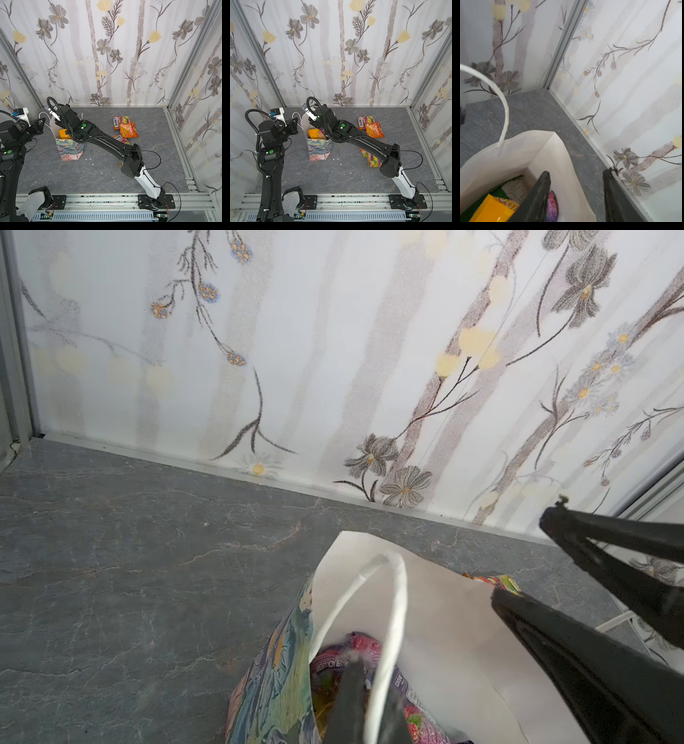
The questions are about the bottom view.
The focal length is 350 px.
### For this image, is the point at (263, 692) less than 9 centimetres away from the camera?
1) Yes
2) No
2

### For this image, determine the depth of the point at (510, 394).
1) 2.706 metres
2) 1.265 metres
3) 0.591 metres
3

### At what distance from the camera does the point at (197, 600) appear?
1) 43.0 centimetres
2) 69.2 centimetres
1

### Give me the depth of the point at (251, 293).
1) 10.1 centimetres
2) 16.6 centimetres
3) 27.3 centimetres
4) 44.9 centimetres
4

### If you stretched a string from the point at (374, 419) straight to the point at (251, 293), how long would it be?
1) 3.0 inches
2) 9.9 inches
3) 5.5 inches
2

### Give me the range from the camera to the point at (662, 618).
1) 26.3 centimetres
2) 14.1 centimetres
2

